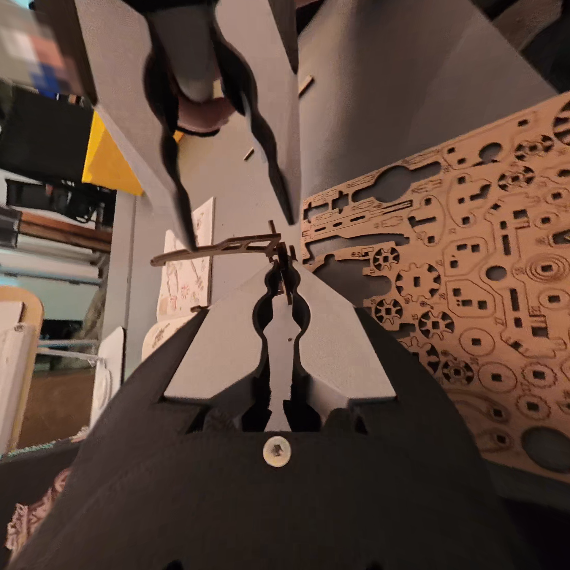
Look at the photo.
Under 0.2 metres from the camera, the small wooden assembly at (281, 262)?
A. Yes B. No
A
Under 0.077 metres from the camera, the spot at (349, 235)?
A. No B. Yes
A
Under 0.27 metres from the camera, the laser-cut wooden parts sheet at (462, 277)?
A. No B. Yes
B
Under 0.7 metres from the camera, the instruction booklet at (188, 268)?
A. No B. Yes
B
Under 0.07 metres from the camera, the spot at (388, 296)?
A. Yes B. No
B
